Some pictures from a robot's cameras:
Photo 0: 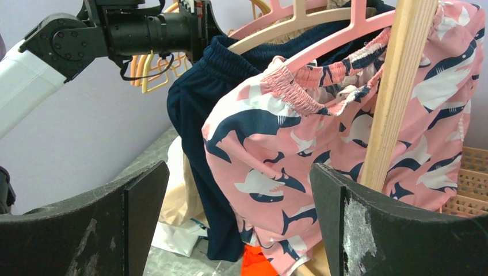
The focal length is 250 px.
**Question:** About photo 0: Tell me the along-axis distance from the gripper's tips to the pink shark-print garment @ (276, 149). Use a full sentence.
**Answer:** In the gripper's forward direction, the gap from the tips to the pink shark-print garment @ (276, 149) measures 3.9 in.

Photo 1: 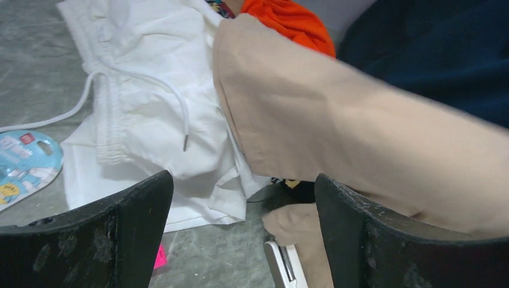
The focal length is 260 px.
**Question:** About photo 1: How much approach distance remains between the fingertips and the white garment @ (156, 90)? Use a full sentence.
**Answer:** The gripper's remaining advance to be level with the white garment @ (156, 90) is 6.6 in.

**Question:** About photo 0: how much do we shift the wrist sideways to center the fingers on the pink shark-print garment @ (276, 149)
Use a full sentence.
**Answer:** The lateral offset of the pink shark-print garment @ (276, 149) from the gripper fingertips is 1.5 in right.

